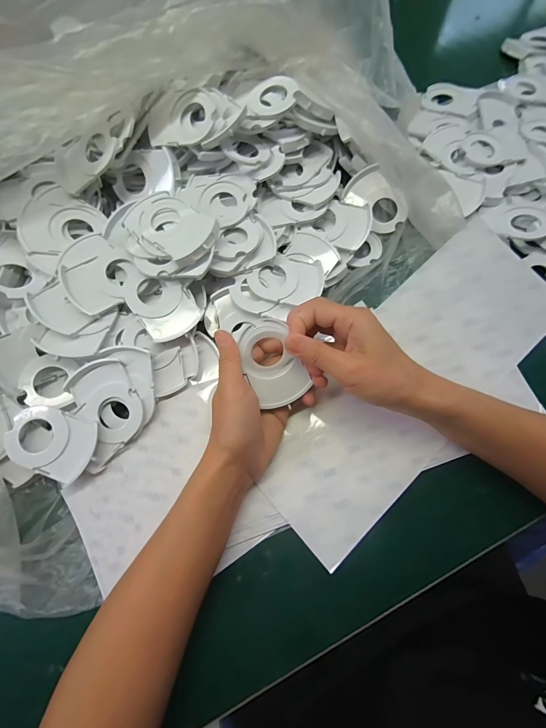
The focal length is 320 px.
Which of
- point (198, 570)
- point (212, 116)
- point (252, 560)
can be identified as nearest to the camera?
point (198, 570)

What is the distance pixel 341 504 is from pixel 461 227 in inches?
11.80

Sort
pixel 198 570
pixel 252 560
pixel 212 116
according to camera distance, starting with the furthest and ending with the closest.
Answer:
pixel 212 116
pixel 252 560
pixel 198 570

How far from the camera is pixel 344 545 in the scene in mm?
265

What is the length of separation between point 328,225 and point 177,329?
216mm

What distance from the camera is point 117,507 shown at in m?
0.287

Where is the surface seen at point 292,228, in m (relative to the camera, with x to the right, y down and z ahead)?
(0.023, -0.156, 0.367)

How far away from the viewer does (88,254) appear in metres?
0.316

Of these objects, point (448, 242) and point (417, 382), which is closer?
point (417, 382)

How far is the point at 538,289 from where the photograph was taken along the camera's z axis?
32.1 centimetres

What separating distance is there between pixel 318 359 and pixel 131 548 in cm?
23.0

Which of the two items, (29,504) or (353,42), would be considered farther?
(353,42)

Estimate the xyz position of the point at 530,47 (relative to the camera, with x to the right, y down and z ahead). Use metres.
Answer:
(0.387, -0.477, 0.478)

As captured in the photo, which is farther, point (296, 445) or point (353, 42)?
point (353, 42)

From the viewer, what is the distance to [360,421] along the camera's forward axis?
30.2 centimetres

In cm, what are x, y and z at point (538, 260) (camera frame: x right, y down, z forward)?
(29.8, -11.6, 35.6)

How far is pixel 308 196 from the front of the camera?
36.1cm

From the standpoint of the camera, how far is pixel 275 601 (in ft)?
0.871

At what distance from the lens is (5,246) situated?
322 millimetres

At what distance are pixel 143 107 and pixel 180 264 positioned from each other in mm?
178

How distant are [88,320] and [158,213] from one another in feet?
0.415

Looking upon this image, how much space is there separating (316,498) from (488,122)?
0.503 metres

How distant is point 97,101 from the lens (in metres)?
0.297
